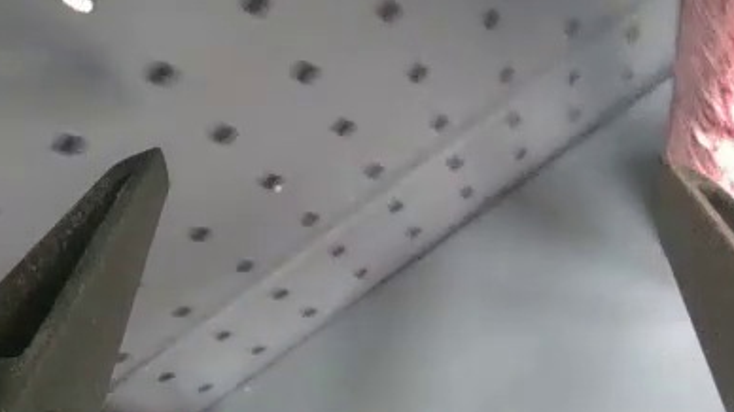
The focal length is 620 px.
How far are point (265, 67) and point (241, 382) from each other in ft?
0.481

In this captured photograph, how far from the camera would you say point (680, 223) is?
11.5cm

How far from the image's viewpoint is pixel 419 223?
227mm

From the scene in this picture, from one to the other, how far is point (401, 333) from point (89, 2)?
0.165 m

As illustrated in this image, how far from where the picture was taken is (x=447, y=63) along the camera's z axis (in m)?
0.172

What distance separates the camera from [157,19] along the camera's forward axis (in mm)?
120

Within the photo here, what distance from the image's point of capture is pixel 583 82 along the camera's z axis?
0.216m

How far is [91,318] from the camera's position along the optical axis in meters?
0.095

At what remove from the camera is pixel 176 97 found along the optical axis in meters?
0.135

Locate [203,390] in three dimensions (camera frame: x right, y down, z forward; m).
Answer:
(-0.062, 0.070, 0.234)

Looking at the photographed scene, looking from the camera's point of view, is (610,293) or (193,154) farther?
(610,293)

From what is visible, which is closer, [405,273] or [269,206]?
[269,206]

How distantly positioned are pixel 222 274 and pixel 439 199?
0.266 feet

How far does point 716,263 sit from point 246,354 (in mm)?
170

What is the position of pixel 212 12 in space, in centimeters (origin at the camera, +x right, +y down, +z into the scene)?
(-3.1, -3.9, 12.5)

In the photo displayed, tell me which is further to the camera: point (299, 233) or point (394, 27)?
point (299, 233)

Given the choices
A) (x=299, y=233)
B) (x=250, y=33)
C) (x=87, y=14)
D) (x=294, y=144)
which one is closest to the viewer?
(x=87, y=14)

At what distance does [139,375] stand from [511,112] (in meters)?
0.151

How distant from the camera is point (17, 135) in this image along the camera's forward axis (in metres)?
0.122

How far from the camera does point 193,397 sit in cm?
23.4

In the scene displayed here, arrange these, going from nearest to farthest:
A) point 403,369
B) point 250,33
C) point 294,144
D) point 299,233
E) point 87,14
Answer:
point 87,14 → point 250,33 → point 294,144 → point 299,233 → point 403,369

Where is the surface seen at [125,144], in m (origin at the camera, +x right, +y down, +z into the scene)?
(-0.053, -0.014, 0.137)

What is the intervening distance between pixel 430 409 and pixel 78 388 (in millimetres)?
154
